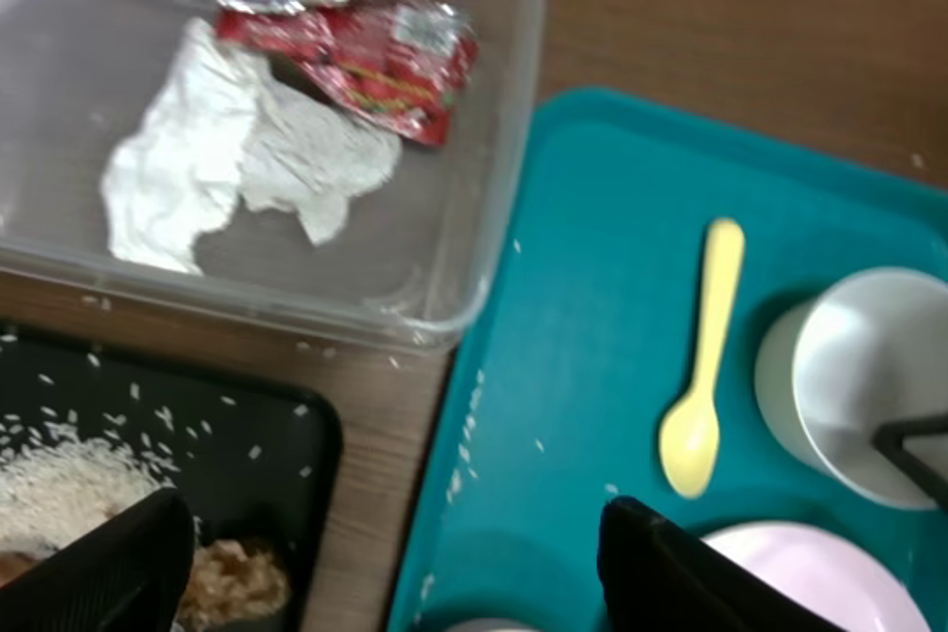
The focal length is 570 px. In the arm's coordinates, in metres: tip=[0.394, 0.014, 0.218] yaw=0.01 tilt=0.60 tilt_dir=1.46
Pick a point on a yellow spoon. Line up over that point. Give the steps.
Yellow spoon: at (690, 429)
Spot straight below the gripper: (362, 433)
Gap right in the image ~ 0.181 m
Gap up in the image ~ 0.005 m
Image right, in the arm's axes = (cos(yaw), sin(yaw)) = (cos(0.01), sin(0.01)) = (1.000, 0.010)
Image up, in the arm's axes = (-sin(yaw), cos(yaw)) = (-0.010, 1.000)
Move = gap right * image right + gap up * image up = 0.181 * (1.000, 0.010) + 0.005 * (-0.010, 1.000) = (0.181, 0.007) m
Target = tip + move = (0.394, 0.014) + (0.181, 0.007) = (0.575, 0.021) m
Length of the move = sqrt(0.181**2 + 0.007**2) = 0.181 m
Lined up before moving (within 0.02 m)? 0.181 >= 0.02, so no
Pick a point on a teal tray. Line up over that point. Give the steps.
Teal tray: at (569, 374)
Spot straight below the gripper: (362, 433)
Gap right in the image ~ 0.117 m
Gap up in the image ~ 0.035 m
Image right, in the arm's axes = (cos(yaw), sin(yaw)) = (cos(0.01), sin(0.01)) = (1.000, 0.010)
Image up, in the arm's axes = (-sin(yaw), cos(yaw)) = (-0.010, 1.000)
Move = gap right * image right + gap up * image up = 0.117 * (1.000, 0.010) + 0.035 * (-0.010, 1.000) = (0.117, 0.036) m
Target = tip + move = (0.394, 0.014) + (0.117, 0.036) = (0.511, 0.050) m
Length of the move = sqrt(0.117**2 + 0.036**2) = 0.122 m
Lined up before moving (within 0.02 m)? 0.122 >= 0.02, so no
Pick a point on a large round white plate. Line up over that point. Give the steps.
Large round white plate: at (796, 555)
Spot straight below the gripper: (362, 433)
Gap right in the image ~ 0.242 m
Gap up in the image ~ -0.064 m
Image right, in the arm's axes = (cos(yaw), sin(yaw)) = (cos(0.01), sin(0.01)) = (1.000, 0.010)
Image up, in the arm's axes = (-sin(yaw), cos(yaw)) = (-0.010, 1.000)
Move = gap right * image right + gap up * image up = 0.242 * (1.000, 0.010) + (-0.064) * (-0.010, 1.000) = (0.243, -0.062) m
Target = tip + move = (0.394, 0.014) + (0.243, -0.062) = (0.637, -0.048) m
Length of the move = sqrt(0.243**2 + (-0.062)**2) = 0.251 m
Lined up before moving (within 0.02 m)? 0.251 >= 0.02, so no
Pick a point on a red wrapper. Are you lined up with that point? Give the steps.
Red wrapper: at (387, 53)
Spot straight below the gripper: (362, 433)
Gap right in the image ~ 0.008 m
Gap up in the image ~ 0.206 m
Image right, in the arm's axes = (cos(yaw), sin(yaw)) = (cos(0.01), sin(0.01)) = (1.000, 0.010)
Image up, in the arm's axes = (-sin(yaw), cos(yaw)) = (-0.010, 1.000)
Move = gap right * image right + gap up * image up = 0.008 * (1.000, 0.010) + 0.206 * (-0.010, 1.000) = (0.006, 0.206) m
Target = tip + move = (0.394, 0.014) + (0.006, 0.206) = (0.400, 0.220) m
Length of the move = sqrt(0.006**2 + 0.206**2) = 0.206 m
Lined up (within 0.02 m)? 0.206 >= 0.02, so no
